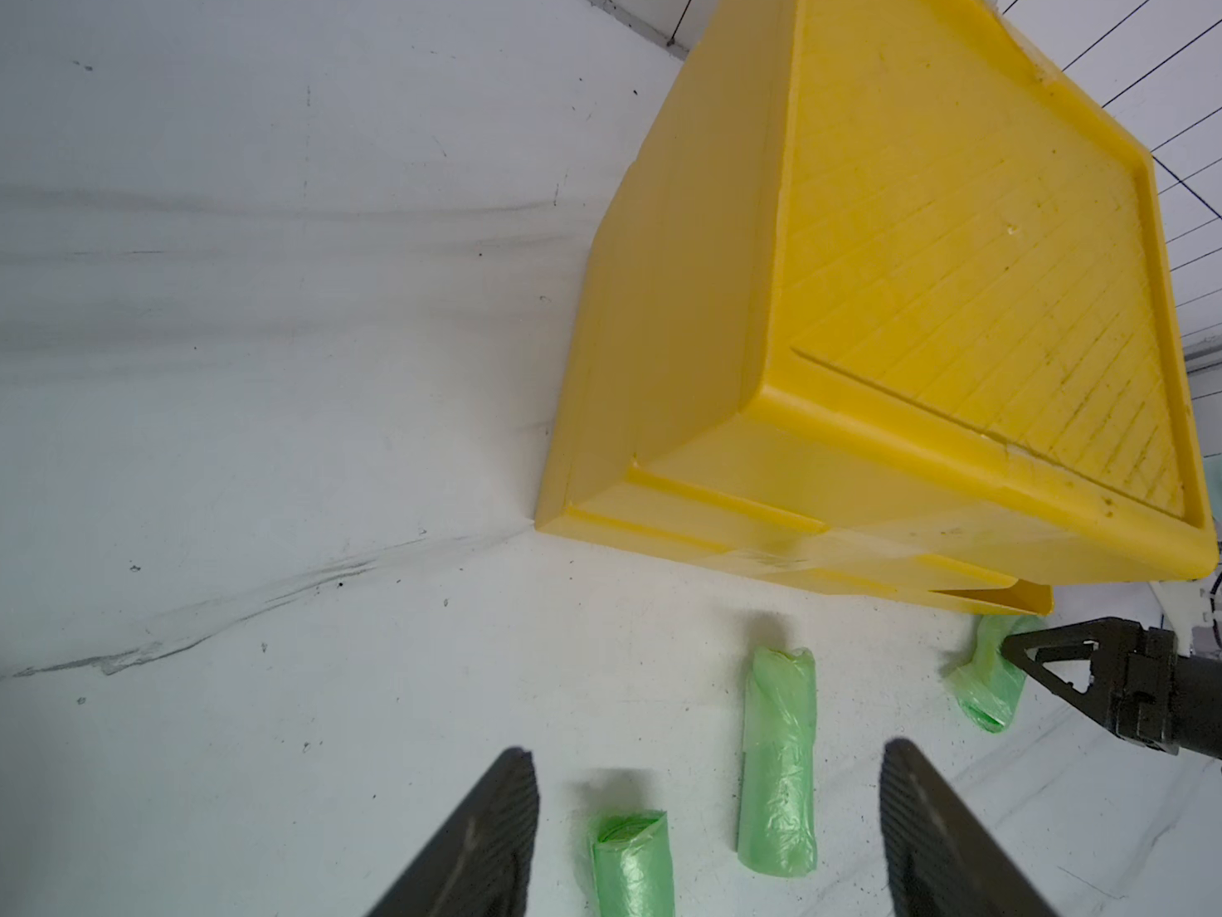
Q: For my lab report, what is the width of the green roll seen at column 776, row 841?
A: 3.9 cm
